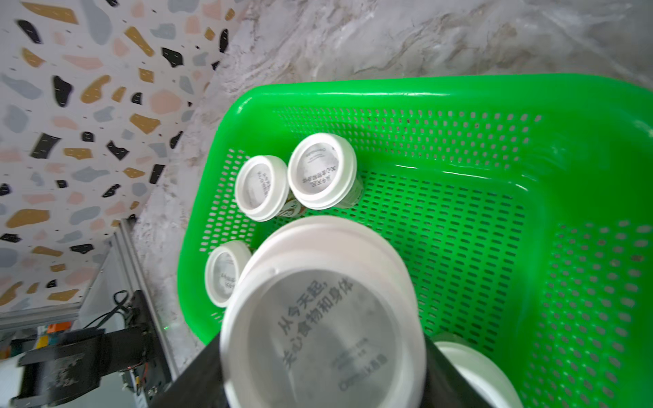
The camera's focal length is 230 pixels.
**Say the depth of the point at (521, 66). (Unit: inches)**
8.8

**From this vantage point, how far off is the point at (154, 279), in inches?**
19.0

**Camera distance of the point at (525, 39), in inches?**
8.9

